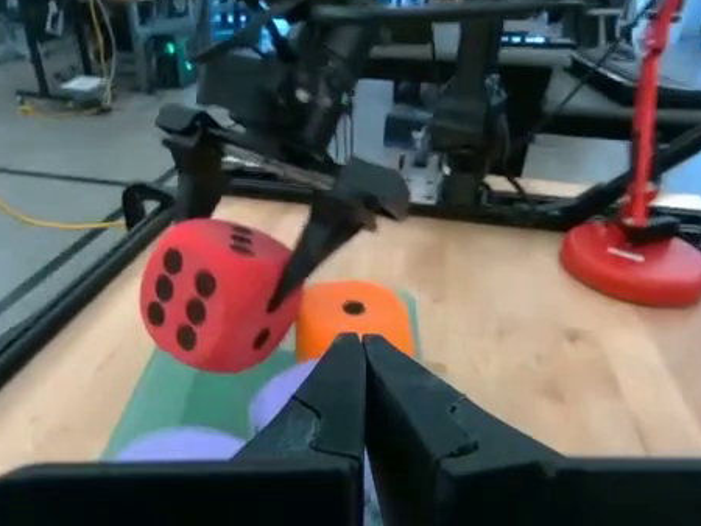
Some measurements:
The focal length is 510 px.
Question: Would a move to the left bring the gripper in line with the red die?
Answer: yes

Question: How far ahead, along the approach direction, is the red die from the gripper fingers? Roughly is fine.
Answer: approximately 189 mm

